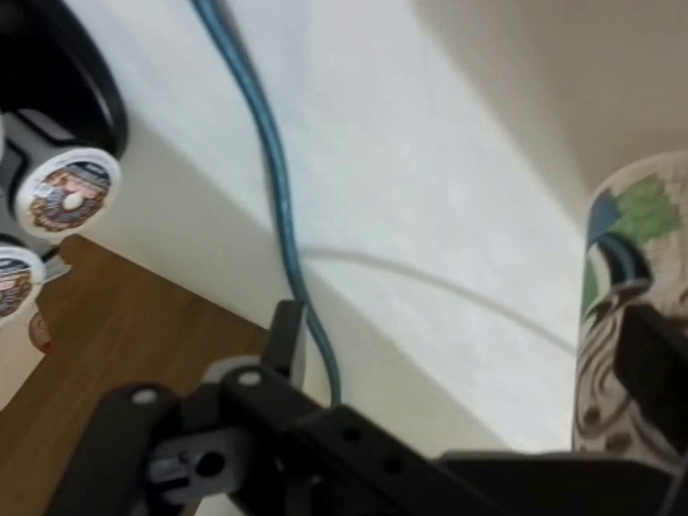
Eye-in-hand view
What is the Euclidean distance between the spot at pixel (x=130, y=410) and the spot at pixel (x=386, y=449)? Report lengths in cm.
4.7cm.

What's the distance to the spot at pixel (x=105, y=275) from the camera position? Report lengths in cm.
42.4cm.

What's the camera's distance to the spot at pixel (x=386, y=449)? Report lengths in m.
0.088m.

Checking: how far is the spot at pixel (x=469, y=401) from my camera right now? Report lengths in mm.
422mm.

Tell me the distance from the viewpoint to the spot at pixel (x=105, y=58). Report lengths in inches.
11.0in.

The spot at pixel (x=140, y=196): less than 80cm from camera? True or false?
True.

